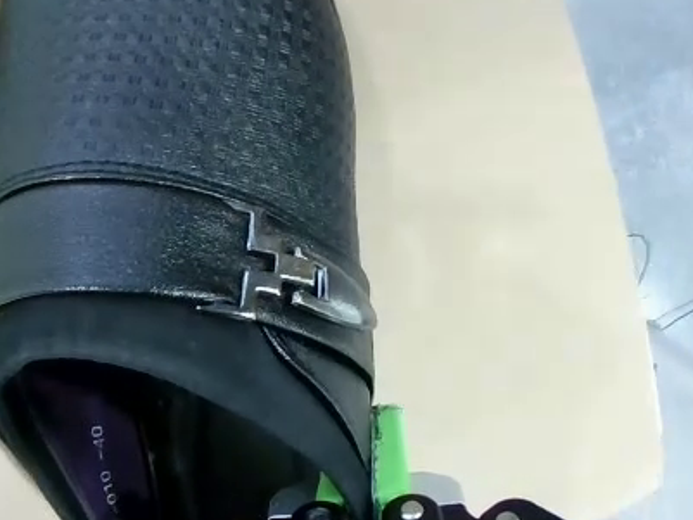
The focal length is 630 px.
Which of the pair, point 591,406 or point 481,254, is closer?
point 481,254

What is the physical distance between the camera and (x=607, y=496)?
0.34 metres

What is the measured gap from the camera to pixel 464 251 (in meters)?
0.30

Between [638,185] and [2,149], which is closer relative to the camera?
[2,149]

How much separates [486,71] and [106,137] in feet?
0.70

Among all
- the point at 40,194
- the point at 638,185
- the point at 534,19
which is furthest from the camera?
the point at 638,185

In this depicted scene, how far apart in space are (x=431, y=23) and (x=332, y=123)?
0.17 metres

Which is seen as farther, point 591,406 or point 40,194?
point 591,406

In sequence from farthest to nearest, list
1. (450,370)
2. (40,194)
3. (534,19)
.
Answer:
(450,370)
(534,19)
(40,194)

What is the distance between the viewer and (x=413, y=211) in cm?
29.2

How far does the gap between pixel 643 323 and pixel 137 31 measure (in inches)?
11.79

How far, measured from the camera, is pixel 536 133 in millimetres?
286

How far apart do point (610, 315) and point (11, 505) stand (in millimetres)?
365

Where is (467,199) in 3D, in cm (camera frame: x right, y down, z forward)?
(5.7, -2.8, 29.2)

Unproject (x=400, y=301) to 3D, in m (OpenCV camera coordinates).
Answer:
(0.026, 0.020, 0.304)

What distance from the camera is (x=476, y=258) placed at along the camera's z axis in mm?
300

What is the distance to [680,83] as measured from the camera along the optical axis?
45.53 inches

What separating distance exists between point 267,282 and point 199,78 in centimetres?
3.9

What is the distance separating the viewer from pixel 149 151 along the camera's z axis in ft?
0.34

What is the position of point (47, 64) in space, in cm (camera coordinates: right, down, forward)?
(-5.7, -3.6, 10.6)

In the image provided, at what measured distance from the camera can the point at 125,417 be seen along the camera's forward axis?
0.13 meters

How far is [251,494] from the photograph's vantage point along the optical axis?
129 mm
